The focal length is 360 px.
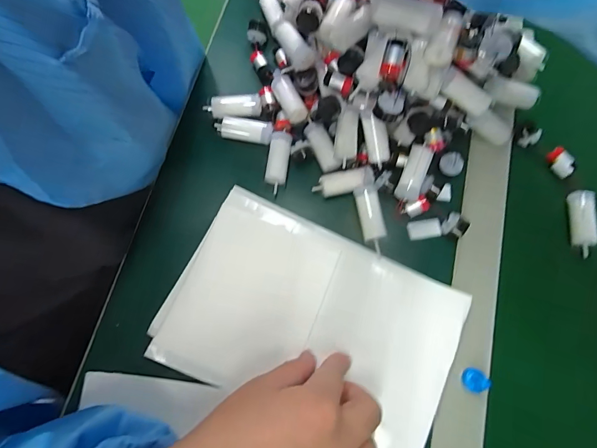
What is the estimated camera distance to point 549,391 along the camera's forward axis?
534 millimetres

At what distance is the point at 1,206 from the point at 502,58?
36.0cm

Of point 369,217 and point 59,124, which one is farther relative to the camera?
point 369,217

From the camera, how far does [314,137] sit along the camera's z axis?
0.350 m

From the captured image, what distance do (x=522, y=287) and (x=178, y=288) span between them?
20.86 inches

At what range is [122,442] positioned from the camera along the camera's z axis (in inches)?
9.33

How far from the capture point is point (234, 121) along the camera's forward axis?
353 mm

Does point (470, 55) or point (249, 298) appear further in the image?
point (249, 298)

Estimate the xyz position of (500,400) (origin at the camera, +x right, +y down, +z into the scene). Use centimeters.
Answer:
(29.3, 25.6, 53.6)

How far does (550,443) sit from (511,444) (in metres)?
0.051

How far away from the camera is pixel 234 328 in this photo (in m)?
0.318

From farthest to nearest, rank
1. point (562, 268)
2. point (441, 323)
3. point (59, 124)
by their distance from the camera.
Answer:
point (562, 268) → point (441, 323) → point (59, 124)

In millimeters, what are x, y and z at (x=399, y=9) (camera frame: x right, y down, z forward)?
(74, -156, 258)

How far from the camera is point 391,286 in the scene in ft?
1.067

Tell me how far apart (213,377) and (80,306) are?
0.120m

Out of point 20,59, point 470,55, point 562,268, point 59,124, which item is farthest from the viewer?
point 562,268

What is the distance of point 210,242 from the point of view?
33.9 centimetres

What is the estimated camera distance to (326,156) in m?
0.343

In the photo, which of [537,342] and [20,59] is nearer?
[20,59]

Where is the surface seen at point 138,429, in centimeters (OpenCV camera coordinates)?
(-10.7, 13.8, 24.8)

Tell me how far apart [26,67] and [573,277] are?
68.7 centimetres

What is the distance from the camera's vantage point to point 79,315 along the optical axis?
295mm

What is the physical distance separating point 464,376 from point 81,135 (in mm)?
339
